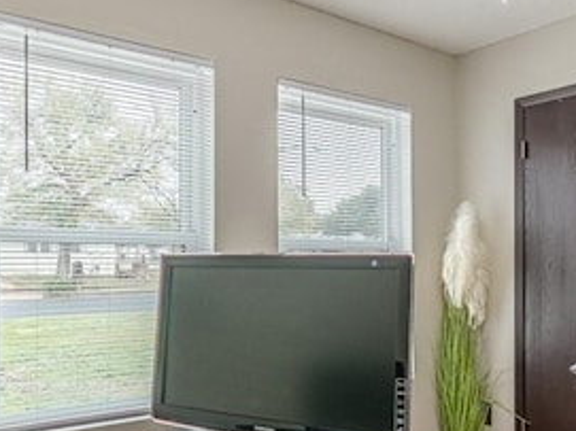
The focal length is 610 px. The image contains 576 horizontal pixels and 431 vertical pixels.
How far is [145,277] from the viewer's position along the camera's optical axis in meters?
2.51

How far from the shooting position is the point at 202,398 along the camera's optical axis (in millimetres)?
1612

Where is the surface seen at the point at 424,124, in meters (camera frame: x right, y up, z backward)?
(0.79, 0.51, -3.49)

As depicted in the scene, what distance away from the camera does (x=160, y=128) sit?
8.50ft

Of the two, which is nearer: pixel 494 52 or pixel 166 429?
pixel 166 429

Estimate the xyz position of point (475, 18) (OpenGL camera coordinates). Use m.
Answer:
(0.96, 0.99, -3.13)

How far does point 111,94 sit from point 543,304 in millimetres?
2308

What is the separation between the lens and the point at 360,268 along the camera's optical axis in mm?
1430

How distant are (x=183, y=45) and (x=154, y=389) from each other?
1493 mm

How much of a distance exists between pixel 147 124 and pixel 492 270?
2015mm

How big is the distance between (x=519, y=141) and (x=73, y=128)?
7.36ft

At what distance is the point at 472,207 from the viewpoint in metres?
3.45

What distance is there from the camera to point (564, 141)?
3.06m

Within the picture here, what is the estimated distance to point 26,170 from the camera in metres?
2.29

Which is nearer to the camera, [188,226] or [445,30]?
[188,226]

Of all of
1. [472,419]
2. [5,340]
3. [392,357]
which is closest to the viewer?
[392,357]

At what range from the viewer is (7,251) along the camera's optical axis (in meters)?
2.24

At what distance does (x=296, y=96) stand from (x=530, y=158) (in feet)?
4.24

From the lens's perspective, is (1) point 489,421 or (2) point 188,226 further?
(1) point 489,421

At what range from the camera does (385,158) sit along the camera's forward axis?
134 inches

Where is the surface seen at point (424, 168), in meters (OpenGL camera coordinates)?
(0.78, 0.26, -3.46)

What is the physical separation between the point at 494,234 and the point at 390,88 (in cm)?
100

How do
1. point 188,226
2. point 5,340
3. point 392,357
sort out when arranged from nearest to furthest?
1. point 392,357
2. point 5,340
3. point 188,226
